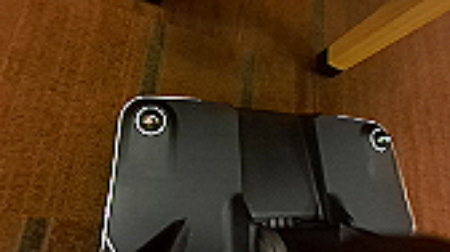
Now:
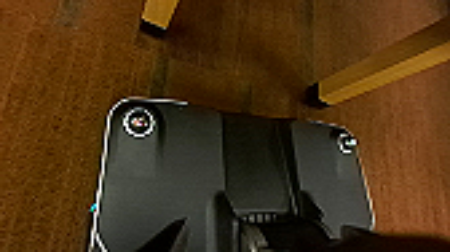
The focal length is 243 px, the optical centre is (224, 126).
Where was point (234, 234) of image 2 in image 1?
[251, 240]
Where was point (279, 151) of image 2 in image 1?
[303, 149]
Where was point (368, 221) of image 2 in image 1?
[408, 227]
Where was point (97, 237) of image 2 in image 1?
[108, 241]
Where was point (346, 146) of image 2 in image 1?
[380, 143]
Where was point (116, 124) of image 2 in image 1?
[127, 124]
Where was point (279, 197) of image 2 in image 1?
[303, 199]
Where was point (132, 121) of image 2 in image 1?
[143, 119]
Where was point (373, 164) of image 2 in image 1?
[410, 162]
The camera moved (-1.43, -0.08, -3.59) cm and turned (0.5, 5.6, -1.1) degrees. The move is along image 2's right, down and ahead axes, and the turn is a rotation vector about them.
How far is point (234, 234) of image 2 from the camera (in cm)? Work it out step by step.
In image 1: (251, 240)
Lens distortion: small
With the camera's turn undone = (251, 240) rotated by (-0.5, -5.6, 1.1) degrees = (225, 242)
Disparity in x = 225 - 234 = -9 px, too small to triangulate
Estimated depth: about 43.2 cm
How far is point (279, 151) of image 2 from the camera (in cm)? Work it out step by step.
In image 1: (303, 149)
Lens distortion: small
With the camera's turn undone = (303, 149) rotated by (-0.5, -5.6, 1.1) degrees = (277, 152)
Disparity in x = 277 - 279 = -2 px, too small to triangulate
Estimated depth: about 62.5 cm
